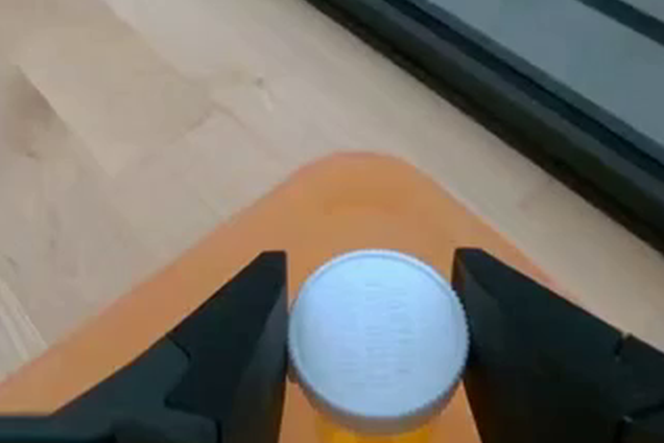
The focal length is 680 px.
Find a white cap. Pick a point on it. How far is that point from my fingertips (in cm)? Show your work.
Where the fingertips would meet: at (367, 275), depth ≈ 10.9 cm
White cap: at (378, 337), depth ≈ 9.3 cm
Ahead = object depth - fingertip depth = 9.3 - 10.9 = -1.6 cm
Right of the fingertips ≈ 0.0 cm
Down from the fingertips ≈ 0.6 cm
Straight-line distance = √(ahead² + right² + down²) = √((-1.6)² + 0.0² + 0.6²) = 1.7 cm
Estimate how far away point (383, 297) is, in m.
0.097
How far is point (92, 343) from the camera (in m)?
0.190
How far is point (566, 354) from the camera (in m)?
0.070
